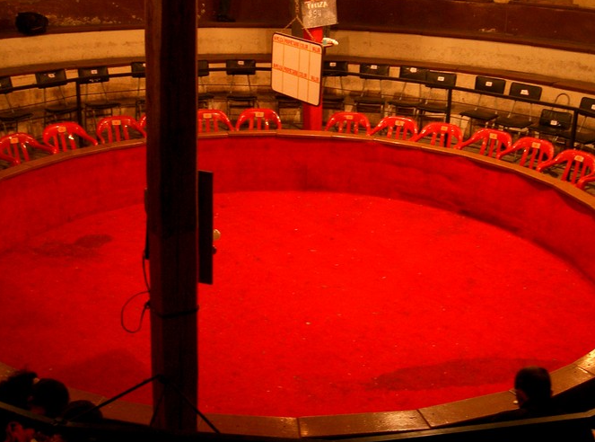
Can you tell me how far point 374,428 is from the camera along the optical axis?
4520 millimetres

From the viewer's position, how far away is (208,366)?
252 inches

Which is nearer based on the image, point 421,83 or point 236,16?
point 421,83

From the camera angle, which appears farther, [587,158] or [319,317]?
[587,158]

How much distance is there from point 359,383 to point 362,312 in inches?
41.7

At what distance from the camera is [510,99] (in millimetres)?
12282

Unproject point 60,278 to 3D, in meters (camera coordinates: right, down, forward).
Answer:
(-2.13, 0.52, 7.75)

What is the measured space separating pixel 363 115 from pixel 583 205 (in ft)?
11.1

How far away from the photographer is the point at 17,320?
701 cm

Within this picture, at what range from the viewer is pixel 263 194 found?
9.92 metres

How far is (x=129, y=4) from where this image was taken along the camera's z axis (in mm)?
14569

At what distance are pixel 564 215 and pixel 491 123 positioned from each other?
4353mm

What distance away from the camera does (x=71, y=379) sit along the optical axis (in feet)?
20.4

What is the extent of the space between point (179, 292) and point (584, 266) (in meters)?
4.97

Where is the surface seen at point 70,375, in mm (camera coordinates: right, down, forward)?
(-1642, 1120, 6246)

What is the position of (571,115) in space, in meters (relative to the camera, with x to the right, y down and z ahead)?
(3.69, -1.42, 11.78)

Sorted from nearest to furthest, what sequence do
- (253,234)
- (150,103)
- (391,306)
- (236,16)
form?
(150,103)
(391,306)
(253,234)
(236,16)

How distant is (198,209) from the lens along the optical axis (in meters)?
4.33

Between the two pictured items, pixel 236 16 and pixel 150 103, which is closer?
pixel 150 103

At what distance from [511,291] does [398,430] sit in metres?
3.49

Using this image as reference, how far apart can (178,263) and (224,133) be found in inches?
224

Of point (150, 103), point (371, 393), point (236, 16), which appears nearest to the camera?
point (150, 103)

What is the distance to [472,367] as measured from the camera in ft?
21.4
